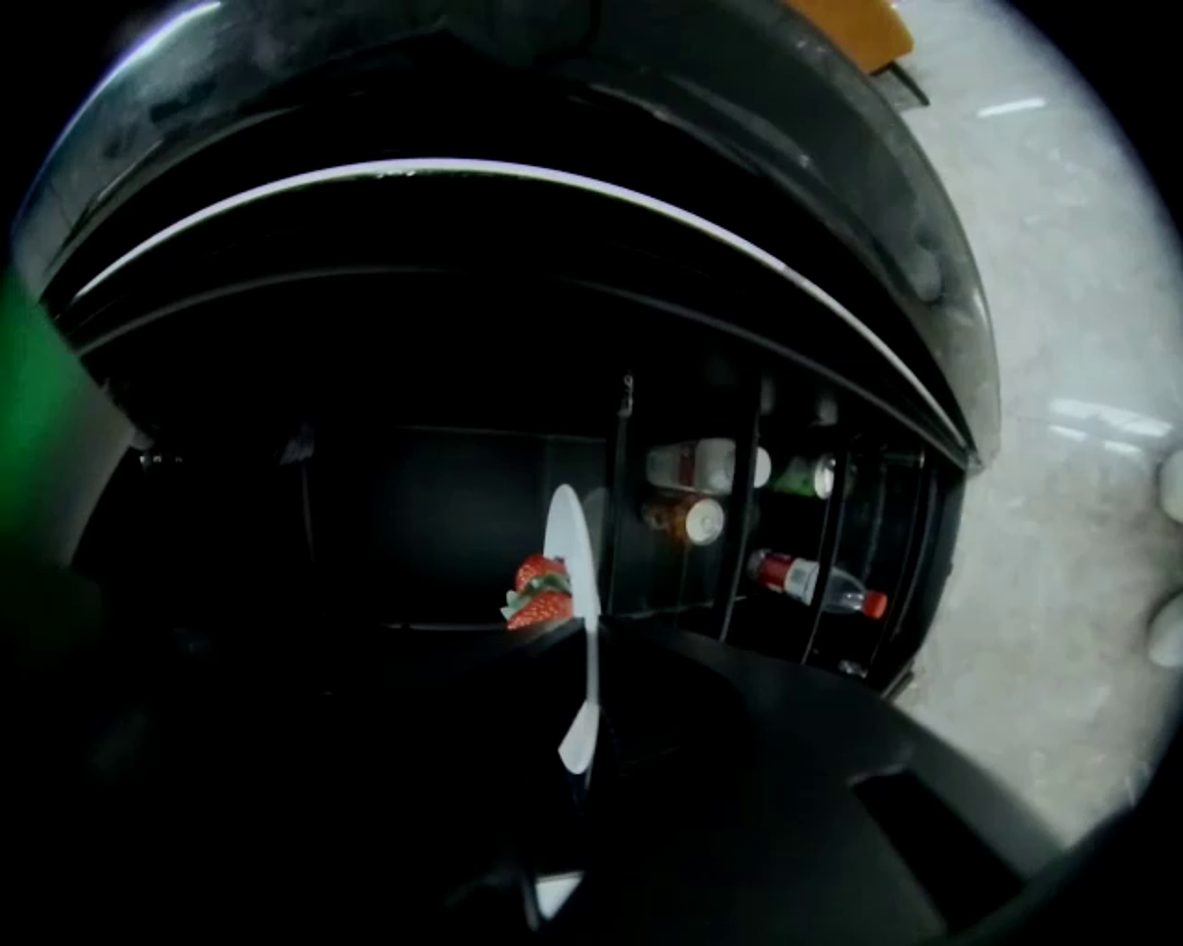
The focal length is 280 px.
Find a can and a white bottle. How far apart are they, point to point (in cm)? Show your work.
Can: pixel (695, 520), depth ≈ 30.0 cm
White bottle: pixel (695, 464), depth ≈ 27.8 cm
Offset across the image ≈ 6.2 cm
Depth offset = 30.0 − 27.8 = 2.2 cm
Total distance = √(offset across the image² + depth offset²) = √(6.2² + 2.2²) = 6.6 cm
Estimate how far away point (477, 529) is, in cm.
33.1
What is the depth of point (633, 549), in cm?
37.8
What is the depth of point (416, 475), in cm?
30.6
